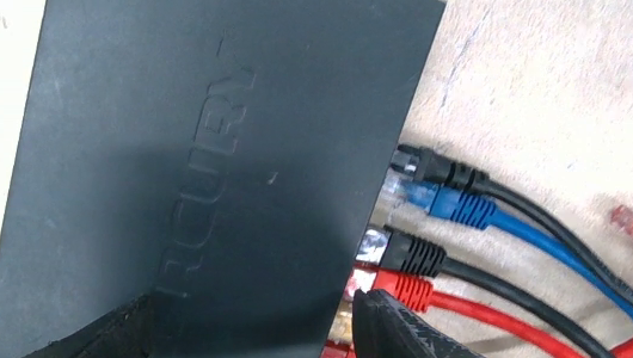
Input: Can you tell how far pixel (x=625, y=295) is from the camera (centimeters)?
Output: 18.4 cm
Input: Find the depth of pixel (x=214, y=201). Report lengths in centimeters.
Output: 14.3 cm
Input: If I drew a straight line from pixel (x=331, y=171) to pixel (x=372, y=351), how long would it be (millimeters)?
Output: 52 mm
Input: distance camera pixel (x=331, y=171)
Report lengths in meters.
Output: 0.148 m
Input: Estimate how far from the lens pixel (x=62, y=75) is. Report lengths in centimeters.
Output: 13.0 cm
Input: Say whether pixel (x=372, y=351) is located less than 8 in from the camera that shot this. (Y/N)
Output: Y
